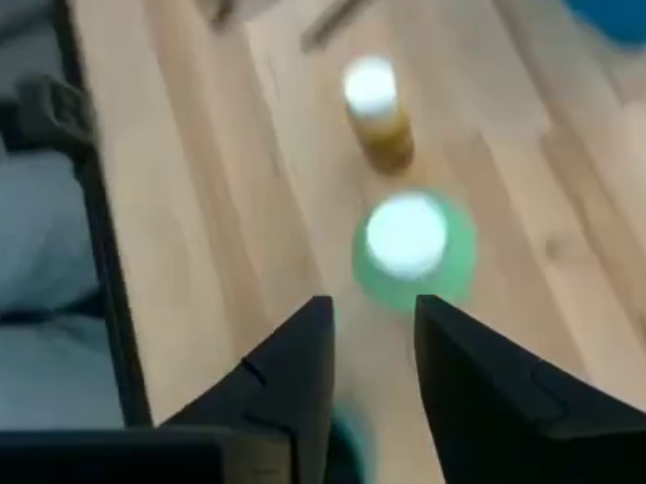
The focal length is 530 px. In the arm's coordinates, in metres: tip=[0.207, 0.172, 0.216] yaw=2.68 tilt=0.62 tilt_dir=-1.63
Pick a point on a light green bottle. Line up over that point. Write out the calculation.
Light green bottle: at (412, 253)
Going straight down, the gripper lands at: (454, 334)
Gap right in the image ≈ -0.004 m
Gap up in the image ≈ 0.026 m
Image right, in the arm's axes = (cos(yaw), sin(yaw)) = (cos(2.68), sin(2.68)) = (-0.895, 0.445)
Image up, in the arm's axes = (-sin(yaw), cos(yaw)) = (-0.445, -0.895)
Move = gap right * image right + gap up * image up = -0.004 * (-0.895, 0.445) + 0.026 * (-0.445, -0.895) = (-0.008, -0.025) m
Target = tip + move = (0.207, 0.172) + (-0.008, -0.025) = (0.199, 0.147) m
Distance to move = sqrt((-0.008)^2 + (-0.025)^2) = 0.026 m
Lined up to begin with (within 0.02 m)? 0.026 >= 0.02, so no
